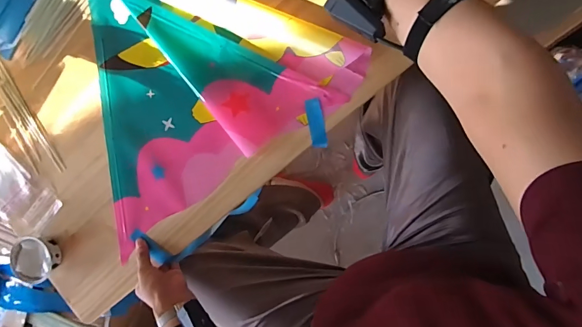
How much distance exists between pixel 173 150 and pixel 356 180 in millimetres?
656

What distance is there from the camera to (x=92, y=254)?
0.697 metres

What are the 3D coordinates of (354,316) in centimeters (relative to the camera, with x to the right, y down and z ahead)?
(6.6, 15.9, 38.6)

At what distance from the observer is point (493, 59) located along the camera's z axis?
1.021 ft

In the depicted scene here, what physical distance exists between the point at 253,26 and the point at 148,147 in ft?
0.887

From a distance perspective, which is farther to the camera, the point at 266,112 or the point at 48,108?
the point at 48,108

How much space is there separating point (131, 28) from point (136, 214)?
31.9 cm

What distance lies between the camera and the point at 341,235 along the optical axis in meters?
1.172

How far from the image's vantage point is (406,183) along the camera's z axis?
607 millimetres

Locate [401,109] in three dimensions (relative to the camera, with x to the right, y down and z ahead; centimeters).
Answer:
(18.1, -8.8, 61.0)

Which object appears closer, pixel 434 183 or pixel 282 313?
pixel 434 183

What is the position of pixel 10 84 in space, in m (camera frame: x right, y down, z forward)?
(-0.509, -0.144, 0.677)

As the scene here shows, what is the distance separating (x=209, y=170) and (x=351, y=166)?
1.969ft

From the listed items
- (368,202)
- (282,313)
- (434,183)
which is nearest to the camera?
(434,183)

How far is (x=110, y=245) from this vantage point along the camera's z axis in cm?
68.1

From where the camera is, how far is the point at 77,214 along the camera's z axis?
68.7 cm

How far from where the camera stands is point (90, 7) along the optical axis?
25.28 inches

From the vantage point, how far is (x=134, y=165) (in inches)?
25.55

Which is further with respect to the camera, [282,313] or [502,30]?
[282,313]

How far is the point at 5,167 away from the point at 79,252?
8.18 inches

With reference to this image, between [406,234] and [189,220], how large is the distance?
36.4 cm

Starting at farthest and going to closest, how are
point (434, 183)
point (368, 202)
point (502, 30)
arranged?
point (368, 202), point (434, 183), point (502, 30)

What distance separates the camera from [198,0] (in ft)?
1.968
